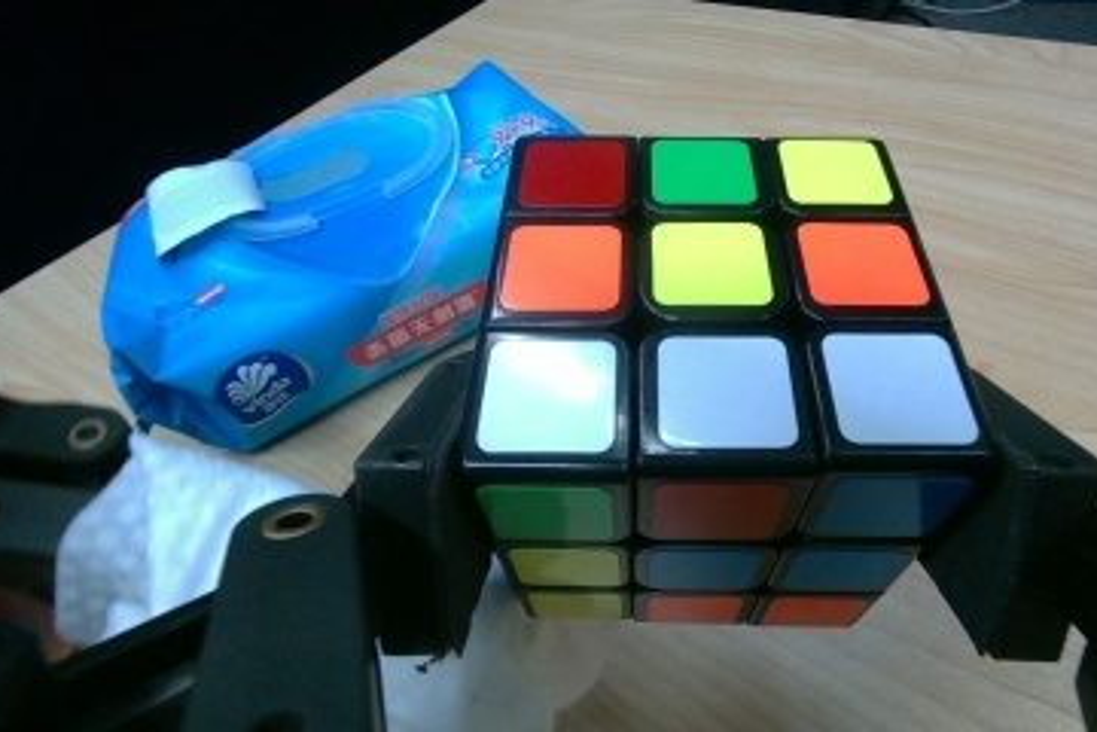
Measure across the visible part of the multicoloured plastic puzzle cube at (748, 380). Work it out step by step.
Real size: about 5.6 cm
Edge pixels: (478, 375), (971, 385)
Apparent size = sqrt((971 - 478)^2 + (385 - 375)^2) = 493 px
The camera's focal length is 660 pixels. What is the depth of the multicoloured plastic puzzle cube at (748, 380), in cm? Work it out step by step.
Distance = focal length * real size / apparent size = 660 * 5.6 / 493 = 7.5 cm
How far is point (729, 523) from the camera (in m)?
0.08
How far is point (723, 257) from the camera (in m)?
0.08
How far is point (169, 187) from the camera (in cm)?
26.1
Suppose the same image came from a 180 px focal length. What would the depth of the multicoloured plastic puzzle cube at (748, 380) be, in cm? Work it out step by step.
Distance = focal length * real size / apparent size = 180 * 5.6 / 493 = 2.0 cm
